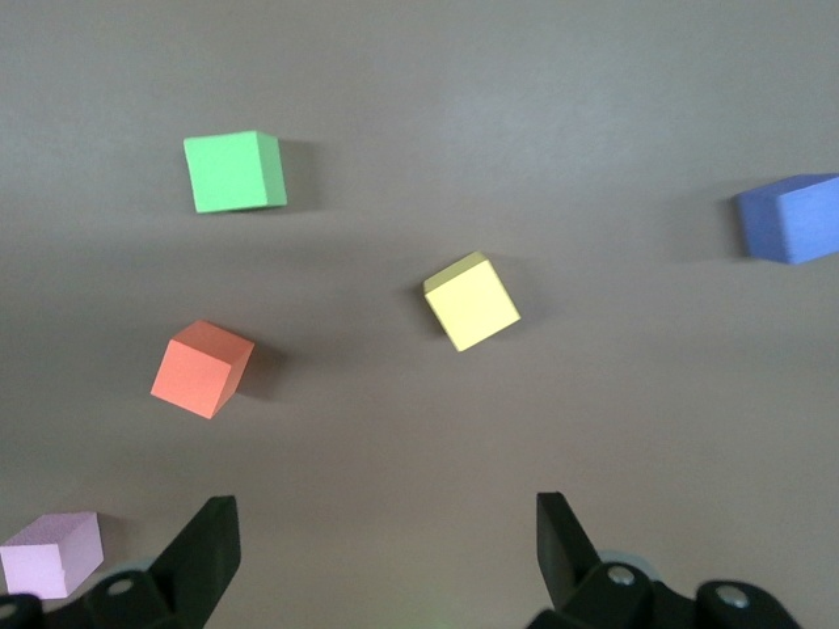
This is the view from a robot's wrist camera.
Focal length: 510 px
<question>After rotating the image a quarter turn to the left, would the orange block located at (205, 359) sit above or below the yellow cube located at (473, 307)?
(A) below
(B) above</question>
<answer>A</answer>
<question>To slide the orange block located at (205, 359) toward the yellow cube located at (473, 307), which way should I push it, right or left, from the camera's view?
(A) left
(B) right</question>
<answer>B</answer>
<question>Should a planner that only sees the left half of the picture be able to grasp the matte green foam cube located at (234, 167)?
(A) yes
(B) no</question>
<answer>A</answer>
